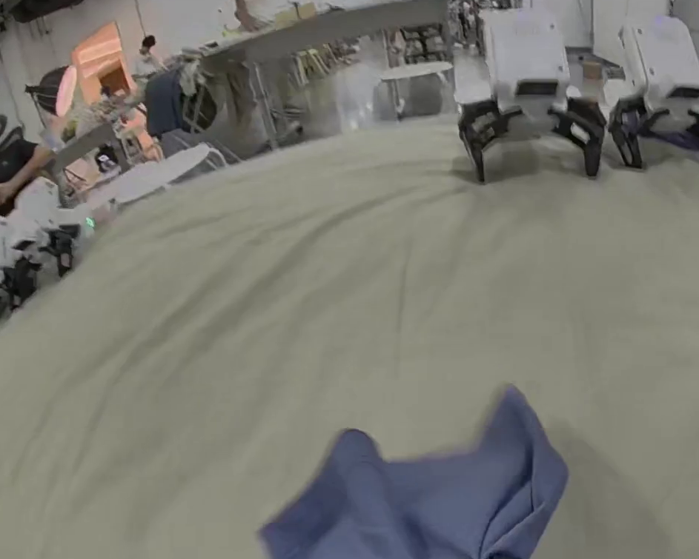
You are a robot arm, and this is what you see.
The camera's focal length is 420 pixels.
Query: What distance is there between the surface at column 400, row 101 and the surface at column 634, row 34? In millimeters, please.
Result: Roughly 1436 millimeters.
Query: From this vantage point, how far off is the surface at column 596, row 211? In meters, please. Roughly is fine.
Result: Roughly 0.33 meters.
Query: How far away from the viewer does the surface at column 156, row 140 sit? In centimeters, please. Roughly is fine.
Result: Roughly 214 centimeters.
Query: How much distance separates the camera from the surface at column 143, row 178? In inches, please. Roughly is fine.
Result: Roughly 50 inches.
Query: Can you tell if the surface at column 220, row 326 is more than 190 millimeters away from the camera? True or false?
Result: True.
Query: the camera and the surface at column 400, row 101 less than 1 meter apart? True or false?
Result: False.
